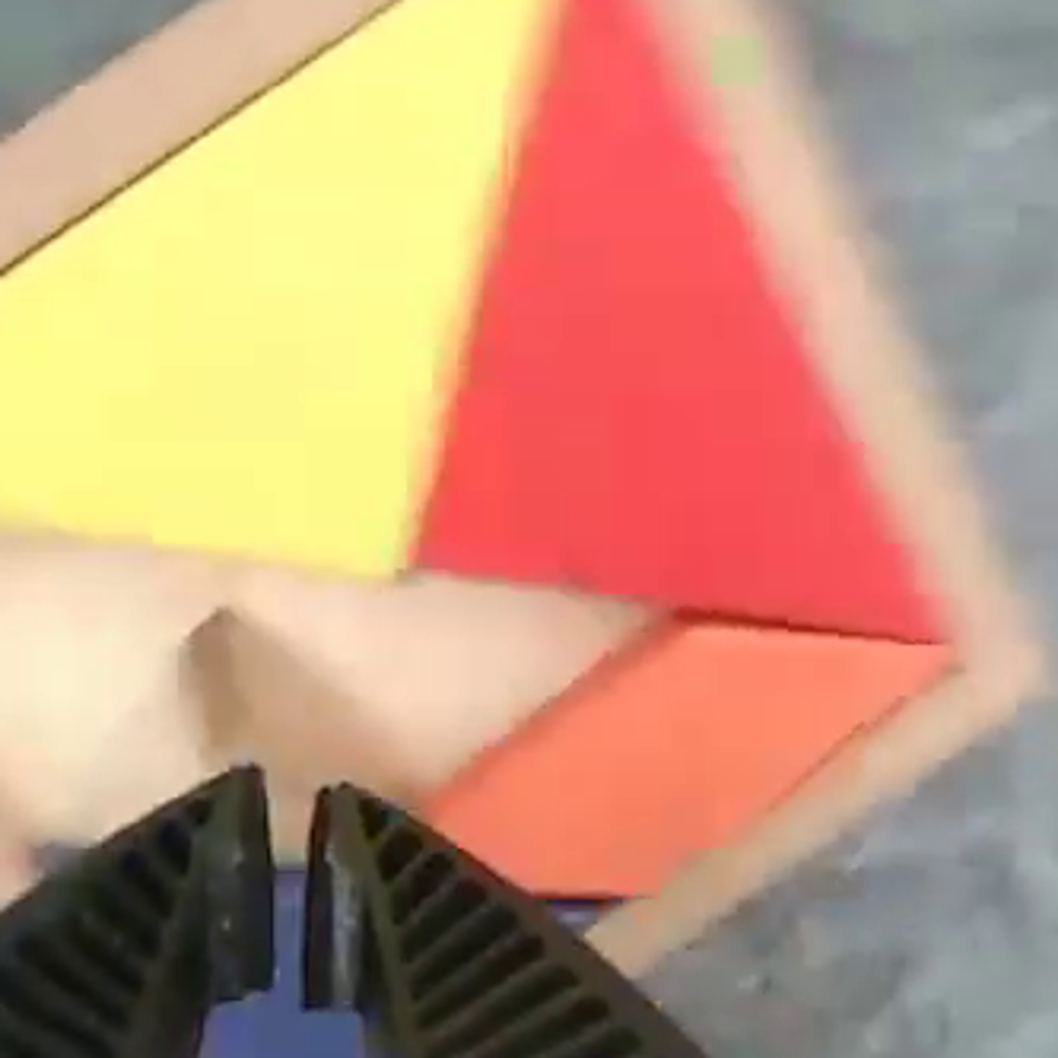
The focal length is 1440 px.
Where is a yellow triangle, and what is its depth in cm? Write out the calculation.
Position in the image: (211, 370)
Edges: (144, 175), (404, 551)
Size in pixels = sqrt((404 - 144)^2 + (551 - 175)^2) = 457 px
True size ≈ 5.0 cm
Distance = focal length * true size / size in pixels = 1440 * 5.0 / 457 = 15.8 cm
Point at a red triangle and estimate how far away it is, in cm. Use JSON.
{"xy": [649, 449], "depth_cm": 16.9}
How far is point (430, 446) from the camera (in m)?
0.162
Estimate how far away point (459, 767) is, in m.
0.182
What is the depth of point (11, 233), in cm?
14.8
